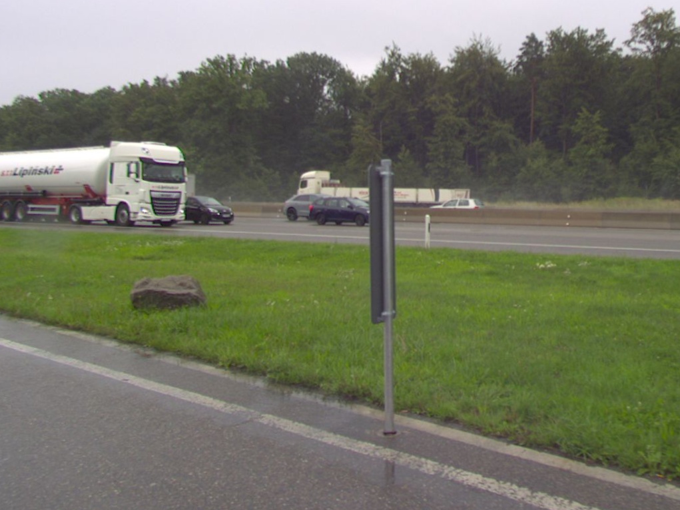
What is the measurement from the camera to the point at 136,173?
35105 mm

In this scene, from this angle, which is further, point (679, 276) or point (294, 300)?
point (679, 276)

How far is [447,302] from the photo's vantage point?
372 inches

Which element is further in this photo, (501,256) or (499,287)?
(501,256)

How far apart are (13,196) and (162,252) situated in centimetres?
2079

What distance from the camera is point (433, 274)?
48.0 feet

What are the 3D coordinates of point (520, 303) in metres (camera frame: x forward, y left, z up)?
(9.46, -2.62, -0.70)

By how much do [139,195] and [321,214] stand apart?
29.6 feet

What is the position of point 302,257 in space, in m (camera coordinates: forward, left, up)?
(18.36, 0.93, -0.06)

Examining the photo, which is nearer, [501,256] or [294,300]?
[294,300]

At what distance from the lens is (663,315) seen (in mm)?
8256

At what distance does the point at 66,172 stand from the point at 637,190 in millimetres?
60819

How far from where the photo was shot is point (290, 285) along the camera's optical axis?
1246 cm

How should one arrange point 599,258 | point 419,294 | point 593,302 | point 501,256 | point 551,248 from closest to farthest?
point 593,302, point 419,294, point 599,258, point 501,256, point 551,248

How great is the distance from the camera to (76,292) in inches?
457

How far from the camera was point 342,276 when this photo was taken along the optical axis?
1503 centimetres

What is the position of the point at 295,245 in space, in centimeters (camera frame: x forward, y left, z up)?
(2073, 128, 31)

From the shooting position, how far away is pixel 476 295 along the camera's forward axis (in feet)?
33.0

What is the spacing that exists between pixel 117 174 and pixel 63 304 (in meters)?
23.5

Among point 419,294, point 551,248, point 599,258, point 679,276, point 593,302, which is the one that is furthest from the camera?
point 551,248

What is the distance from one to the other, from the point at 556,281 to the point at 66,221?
28.6 metres

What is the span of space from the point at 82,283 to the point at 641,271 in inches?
421

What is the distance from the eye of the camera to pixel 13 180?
38224 mm
